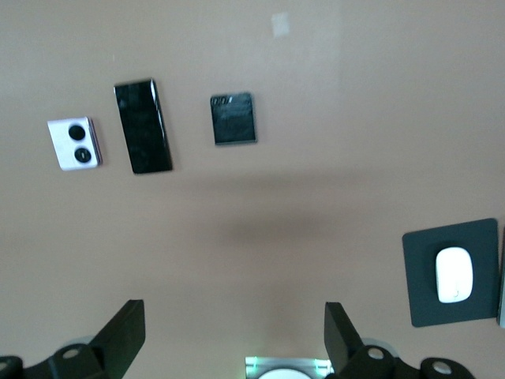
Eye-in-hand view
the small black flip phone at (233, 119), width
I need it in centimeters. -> approx. 6.9 centimeters
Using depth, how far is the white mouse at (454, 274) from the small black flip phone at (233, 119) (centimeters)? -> approx. 46.8 centimeters
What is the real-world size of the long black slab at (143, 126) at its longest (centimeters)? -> approx. 15.4 centimeters
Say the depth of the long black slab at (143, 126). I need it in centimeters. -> approx. 52.3 centimeters
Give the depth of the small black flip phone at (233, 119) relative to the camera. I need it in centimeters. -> approx. 50.9 centimeters
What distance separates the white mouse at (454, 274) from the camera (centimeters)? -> approx. 53.3 centimeters
